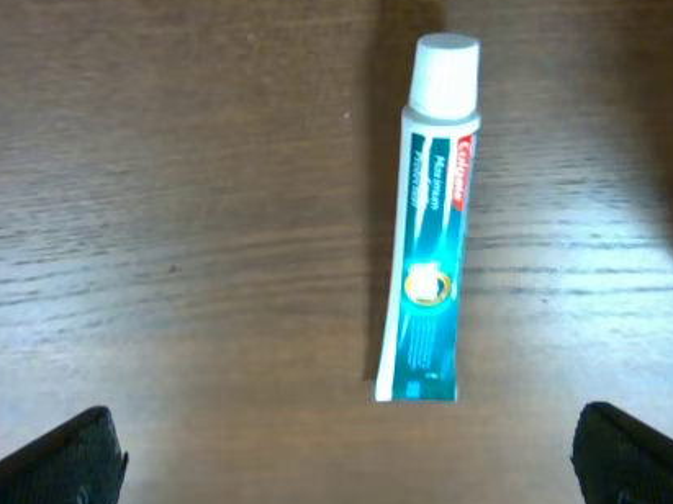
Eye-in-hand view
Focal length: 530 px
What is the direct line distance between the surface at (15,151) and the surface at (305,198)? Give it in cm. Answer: 9.2
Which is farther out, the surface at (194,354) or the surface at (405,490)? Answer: surface at (405,490)
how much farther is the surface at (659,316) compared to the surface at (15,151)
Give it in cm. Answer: 3.6
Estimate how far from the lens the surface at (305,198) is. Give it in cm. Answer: 17.7
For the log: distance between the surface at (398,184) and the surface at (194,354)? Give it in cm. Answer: 11.0
